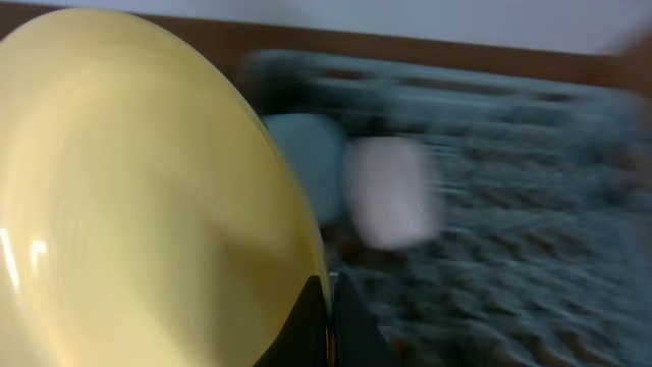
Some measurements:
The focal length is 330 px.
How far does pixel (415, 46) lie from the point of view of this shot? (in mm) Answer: 512 mm
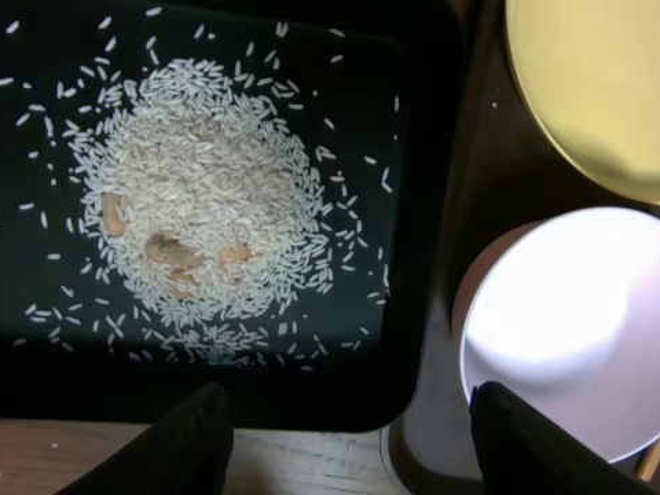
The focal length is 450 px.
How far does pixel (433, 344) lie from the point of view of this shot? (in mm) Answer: 232 mm
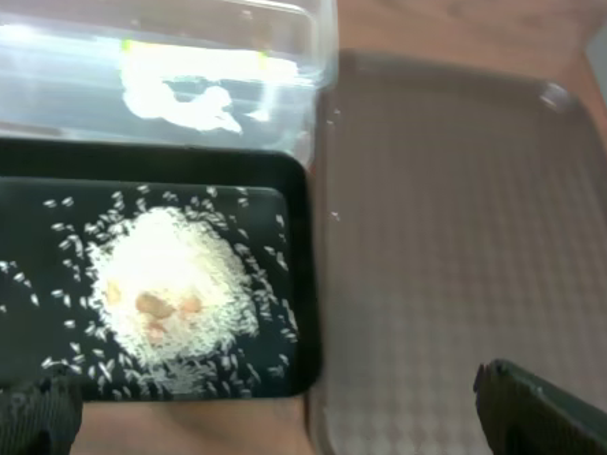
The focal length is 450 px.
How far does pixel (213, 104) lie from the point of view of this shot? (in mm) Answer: 342 mm
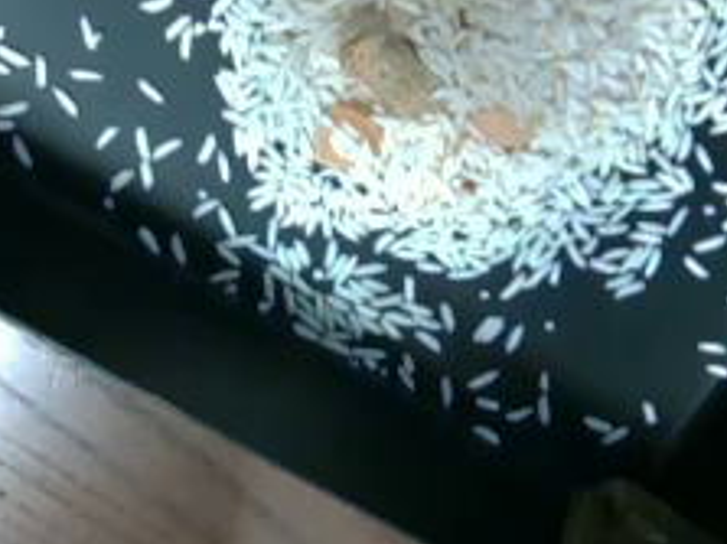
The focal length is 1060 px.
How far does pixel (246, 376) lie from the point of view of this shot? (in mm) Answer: 207 mm
